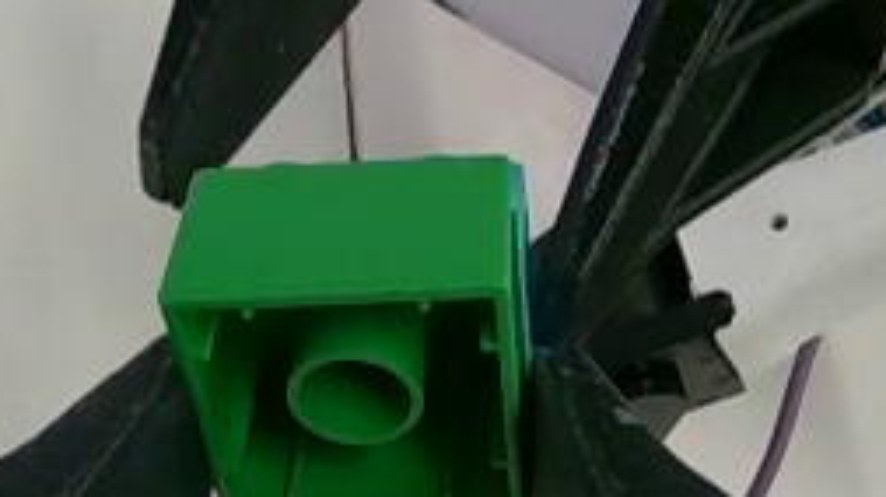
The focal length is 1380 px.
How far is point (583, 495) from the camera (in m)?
0.100
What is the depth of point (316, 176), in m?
0.128
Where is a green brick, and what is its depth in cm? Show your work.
Position in the image: (341, 299)
Edges: (169, 336), (527, 336)
Size in the image = 527 - 169 = 358 px
Physical size ≈ 3.2 cm
Depth = focal length · physical size / size in the image = 1380 · 3.2 / 358 = 12.3 cm
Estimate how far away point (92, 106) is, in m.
0.560
